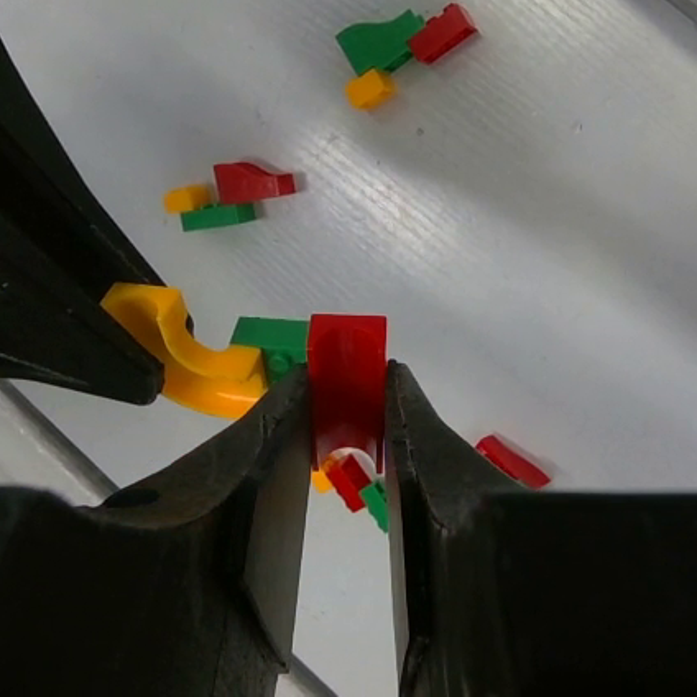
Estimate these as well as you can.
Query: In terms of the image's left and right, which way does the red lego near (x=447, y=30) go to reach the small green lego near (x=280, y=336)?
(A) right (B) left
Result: (B)
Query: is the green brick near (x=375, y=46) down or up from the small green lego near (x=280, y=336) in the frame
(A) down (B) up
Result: (B)
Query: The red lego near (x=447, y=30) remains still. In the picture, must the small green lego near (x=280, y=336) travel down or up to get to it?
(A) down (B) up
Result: (B)
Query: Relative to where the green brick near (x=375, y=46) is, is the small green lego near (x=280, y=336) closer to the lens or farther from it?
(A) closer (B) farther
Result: (A)
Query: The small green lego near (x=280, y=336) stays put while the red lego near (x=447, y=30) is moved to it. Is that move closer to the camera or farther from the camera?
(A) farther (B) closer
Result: (B)
